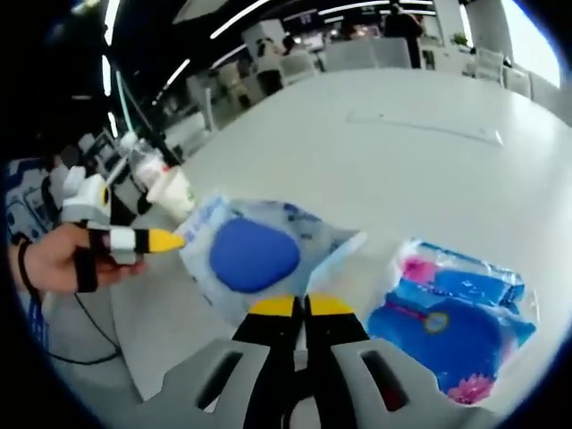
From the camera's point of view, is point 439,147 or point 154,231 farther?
point 439,147

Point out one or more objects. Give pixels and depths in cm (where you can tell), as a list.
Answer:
- water bottle (143, 165)
- blue oval lid (254, 255): 17.5 cm
- thin flat strip (422, 125): 23.5 cm
- paper cup (172, 192): 19.9 cm

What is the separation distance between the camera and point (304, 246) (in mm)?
167

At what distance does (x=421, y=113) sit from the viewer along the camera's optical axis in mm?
258

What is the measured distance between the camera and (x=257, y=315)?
7.7cm

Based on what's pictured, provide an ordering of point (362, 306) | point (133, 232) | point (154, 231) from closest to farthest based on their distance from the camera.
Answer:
point (362, 306) → point (133, 232) → point (154, 231)

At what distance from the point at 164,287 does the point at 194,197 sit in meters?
0.14

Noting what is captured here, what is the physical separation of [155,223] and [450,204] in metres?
0.49

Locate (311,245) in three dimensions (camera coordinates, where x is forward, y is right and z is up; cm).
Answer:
(16.5, 1.4, -3.1)

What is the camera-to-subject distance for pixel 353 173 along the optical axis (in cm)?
21.4

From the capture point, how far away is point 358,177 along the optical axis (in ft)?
0.68

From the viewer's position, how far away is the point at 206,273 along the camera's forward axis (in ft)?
0.58

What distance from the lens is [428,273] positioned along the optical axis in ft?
0.36

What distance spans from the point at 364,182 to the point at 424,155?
0.09 m

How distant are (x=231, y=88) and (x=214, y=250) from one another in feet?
14.40

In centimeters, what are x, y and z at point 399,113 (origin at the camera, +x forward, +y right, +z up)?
(28.0, 19.2, 17.9)

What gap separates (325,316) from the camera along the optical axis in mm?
76

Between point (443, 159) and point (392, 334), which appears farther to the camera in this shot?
point (443, 159)
